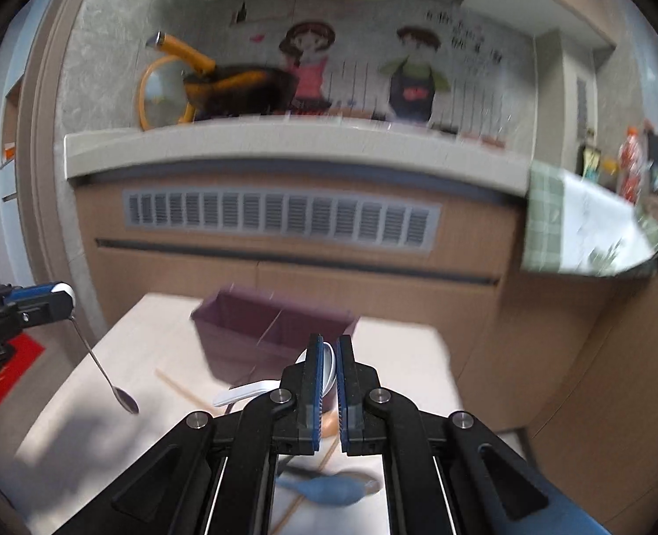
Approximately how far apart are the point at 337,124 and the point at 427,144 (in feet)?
0.42

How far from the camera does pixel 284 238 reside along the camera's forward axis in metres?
0.43

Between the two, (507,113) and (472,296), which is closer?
(472,296)

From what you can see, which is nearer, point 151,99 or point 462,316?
point 462,316

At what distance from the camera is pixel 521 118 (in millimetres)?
737

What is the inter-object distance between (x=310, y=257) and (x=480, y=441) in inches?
16.07

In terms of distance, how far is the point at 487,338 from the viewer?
0.48 metres

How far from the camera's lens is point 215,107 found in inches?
20.45

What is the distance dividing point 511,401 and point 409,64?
1.12m

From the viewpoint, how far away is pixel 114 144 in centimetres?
34.8

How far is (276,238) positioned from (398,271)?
210 mm

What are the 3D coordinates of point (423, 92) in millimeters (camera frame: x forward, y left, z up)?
(762, -330, 611)

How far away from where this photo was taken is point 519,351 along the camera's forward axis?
0.49 meters

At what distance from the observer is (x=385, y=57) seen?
28.33 inches

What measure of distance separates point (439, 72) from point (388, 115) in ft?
0.88

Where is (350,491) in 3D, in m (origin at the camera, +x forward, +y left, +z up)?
(0.194, -0.021, -0.215)

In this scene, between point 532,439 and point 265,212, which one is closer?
point 265,212

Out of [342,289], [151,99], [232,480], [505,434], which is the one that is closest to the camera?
[232,480]

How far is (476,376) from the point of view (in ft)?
1.72

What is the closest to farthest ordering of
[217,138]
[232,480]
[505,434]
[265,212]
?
[232,480] < [217,138] < [265,212] < [505,434]

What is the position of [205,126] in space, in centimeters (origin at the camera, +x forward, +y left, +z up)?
(34.0, 18.7, 21.5)

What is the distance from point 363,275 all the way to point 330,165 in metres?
0.19

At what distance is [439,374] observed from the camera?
36.7 centimetres
